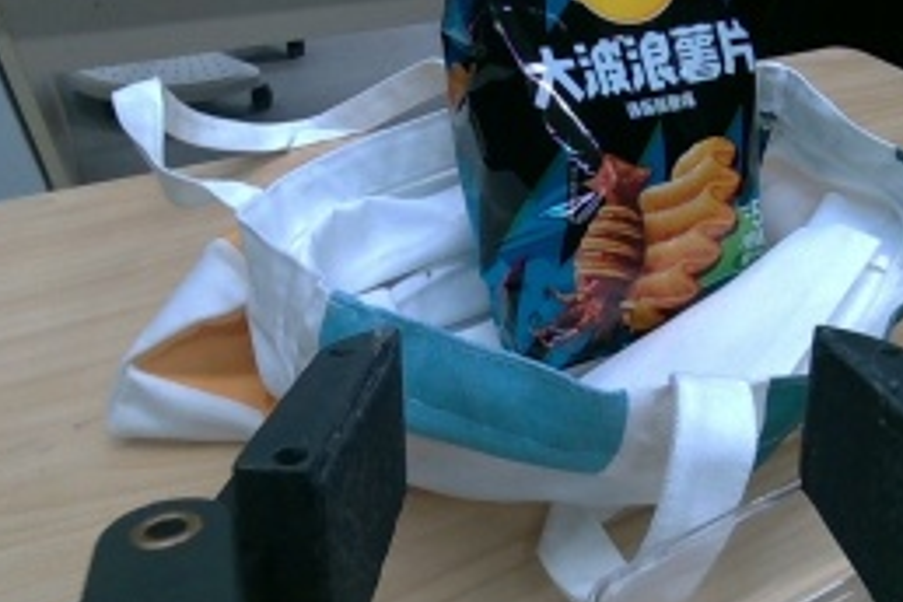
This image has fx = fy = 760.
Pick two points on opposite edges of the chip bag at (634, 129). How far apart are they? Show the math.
Physical span ≈ 12.7 cm
Endpoints: (457, 147), (753, 118)
Span in the image = √((753 - 457)² + (147 - 118)²) = 297 px
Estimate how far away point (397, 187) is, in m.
0.382
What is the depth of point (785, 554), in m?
0.286
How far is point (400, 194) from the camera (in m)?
0.383
